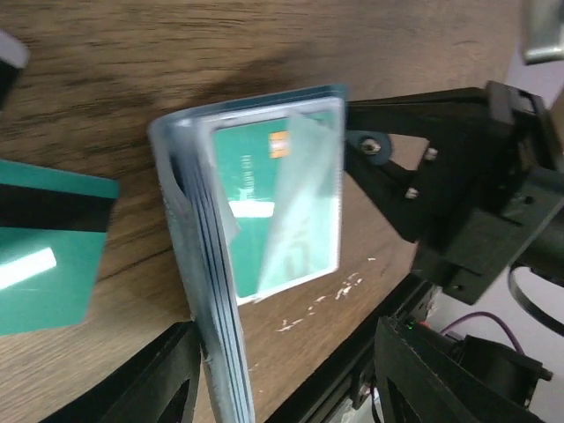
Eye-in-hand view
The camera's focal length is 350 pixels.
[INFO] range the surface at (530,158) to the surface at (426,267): 5.6 centimeters.
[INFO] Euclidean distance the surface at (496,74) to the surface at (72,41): 48.9 centimeters.
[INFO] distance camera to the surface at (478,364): 35.7 centimeters.
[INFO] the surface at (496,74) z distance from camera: 43.5 centimeters.
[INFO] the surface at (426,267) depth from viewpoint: 14.6 centimeters.
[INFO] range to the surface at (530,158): 11.7 centimeters.
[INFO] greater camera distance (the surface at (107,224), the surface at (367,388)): The surface at (367,388).
